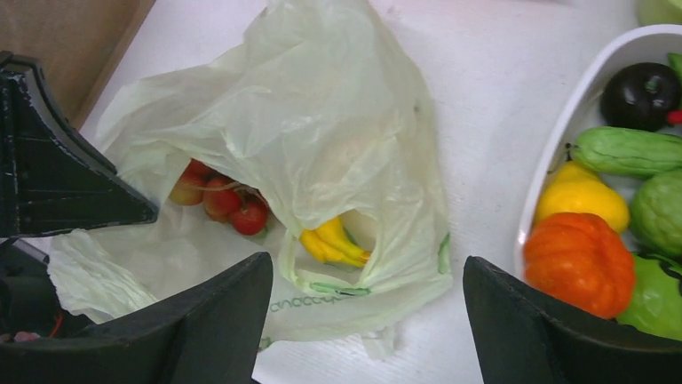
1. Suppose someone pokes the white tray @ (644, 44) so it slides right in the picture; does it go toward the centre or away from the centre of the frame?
Away from the centre.
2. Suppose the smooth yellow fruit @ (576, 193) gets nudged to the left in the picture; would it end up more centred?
Yes.
